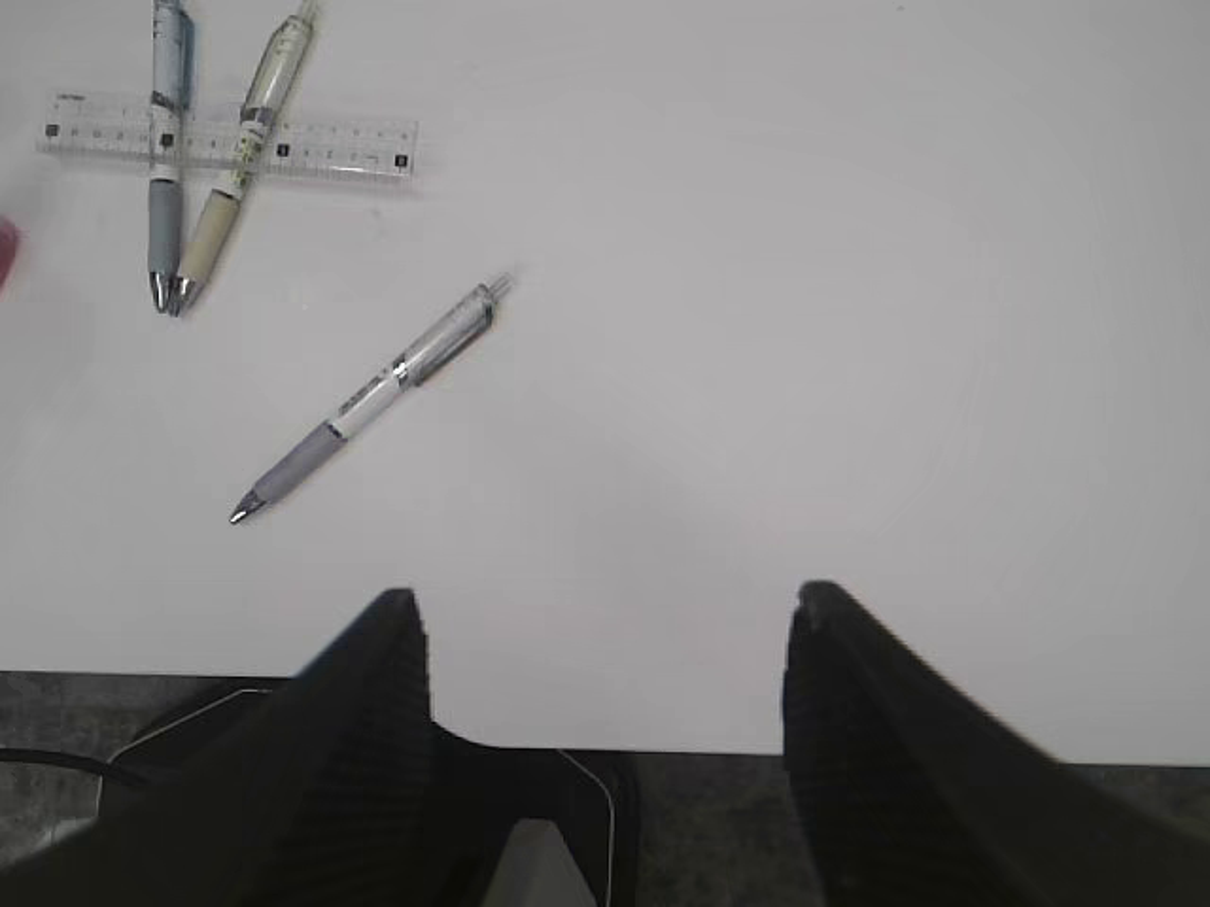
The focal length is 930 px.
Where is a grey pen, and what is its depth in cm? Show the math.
Pixel: (371, 401)
Endpoints: (239, 522), (512, 280)
Size in the image = sqrt((512 - 239)^2 + (522 - 280)^2) = 365 px
Physical size: about 14.9 cm
Depth = focal length * physical size / size in the image = 930 * 14.9 / 365 = 38.0 cm
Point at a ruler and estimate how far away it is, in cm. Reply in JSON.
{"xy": [343, 142], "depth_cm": 39.1}
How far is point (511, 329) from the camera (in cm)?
38.6
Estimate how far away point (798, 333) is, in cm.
38.1
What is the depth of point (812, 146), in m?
0.39
